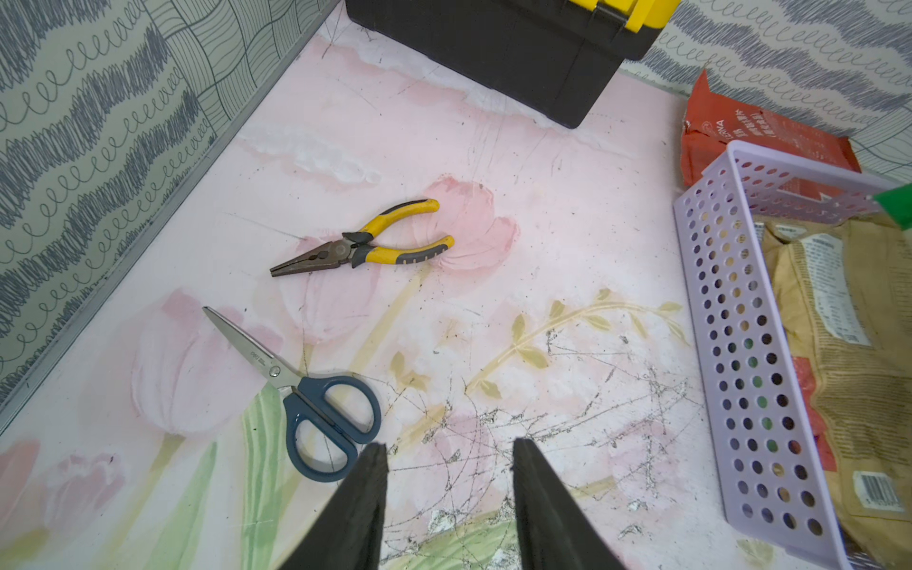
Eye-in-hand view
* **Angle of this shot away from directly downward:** 24°
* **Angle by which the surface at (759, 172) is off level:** 87°
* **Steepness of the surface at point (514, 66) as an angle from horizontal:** 82°
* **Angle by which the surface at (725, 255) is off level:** 83°
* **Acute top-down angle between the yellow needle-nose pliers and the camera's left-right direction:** 17°
